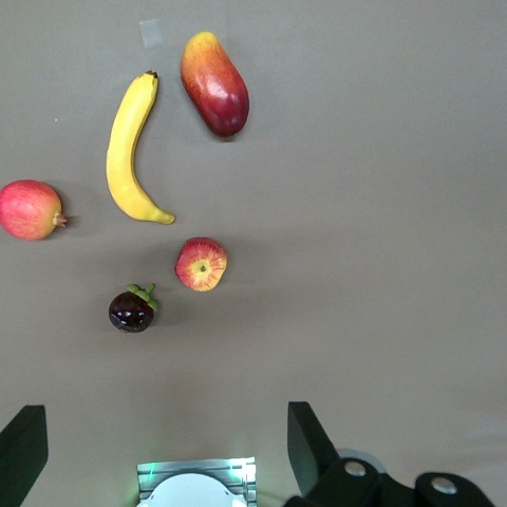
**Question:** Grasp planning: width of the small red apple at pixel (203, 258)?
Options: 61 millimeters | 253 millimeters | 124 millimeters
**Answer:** 61 millimeters

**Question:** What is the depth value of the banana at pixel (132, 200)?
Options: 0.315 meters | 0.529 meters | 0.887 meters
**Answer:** 0.529 meters

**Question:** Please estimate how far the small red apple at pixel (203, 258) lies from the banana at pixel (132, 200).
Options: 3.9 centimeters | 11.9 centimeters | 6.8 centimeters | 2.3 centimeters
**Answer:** 11.9 centimeters

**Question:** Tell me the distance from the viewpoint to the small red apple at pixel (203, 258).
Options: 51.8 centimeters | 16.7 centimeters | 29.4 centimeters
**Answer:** 51.8 centimeters

